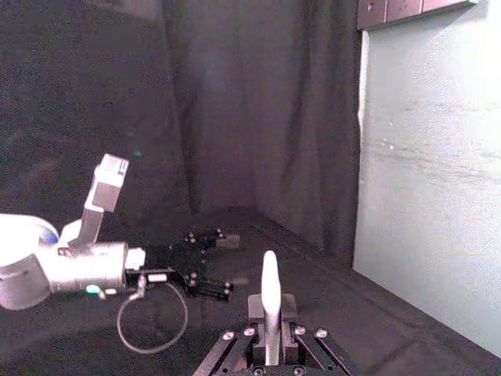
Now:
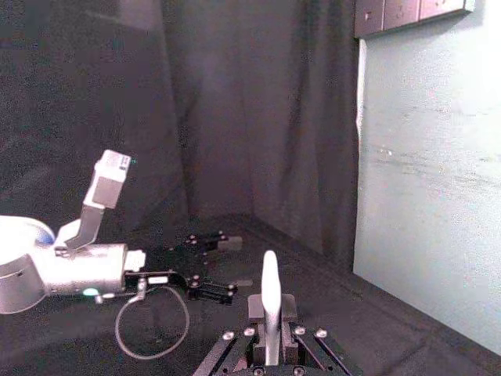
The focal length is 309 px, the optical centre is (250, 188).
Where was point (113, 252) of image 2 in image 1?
[113, 251]
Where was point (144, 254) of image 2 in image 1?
[144, 253]
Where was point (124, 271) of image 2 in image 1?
[124, 269]
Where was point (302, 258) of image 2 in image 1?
[301, 252]
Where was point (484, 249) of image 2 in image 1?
[483, 244]
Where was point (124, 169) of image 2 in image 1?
[122, 174]
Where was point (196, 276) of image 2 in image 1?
[194, 275]
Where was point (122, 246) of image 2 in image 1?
[122, 245]
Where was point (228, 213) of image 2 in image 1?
[230, 206]
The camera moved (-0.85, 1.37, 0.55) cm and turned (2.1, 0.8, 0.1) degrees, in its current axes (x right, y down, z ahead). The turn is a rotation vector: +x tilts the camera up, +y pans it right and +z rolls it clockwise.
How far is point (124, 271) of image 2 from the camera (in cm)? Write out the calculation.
Same point in image 1: (124, 269)
Lens distortion: small
Corrected for the turn = (124, 269) rotated by (-2.1, -0.8, -0.1) degrees = (118, 282)
Disparity in y = 282 - 271 = 11 px
Pixels from centre = 282 - 188 = 94 px
Depth = (focal length * move down - pixels from centre * move ahead) / disparity = (309 * 1.37 - 94 * 0.55) / 11 = (423.33 - 51.7) / 11 = 371.63 / 11 = 33.8 cm
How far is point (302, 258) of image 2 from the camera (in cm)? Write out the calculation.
Same point in image 1: (301, 252)
Lens distortion: small
Corrected for the turn = (301, 252) rotated by (-2.1, -0.8, -0.1) degrees = (297, 264)
Disparity in y = 264 - 258 = 6 px, too small to triangulate
Depth by eye ≈ 61.2 cm
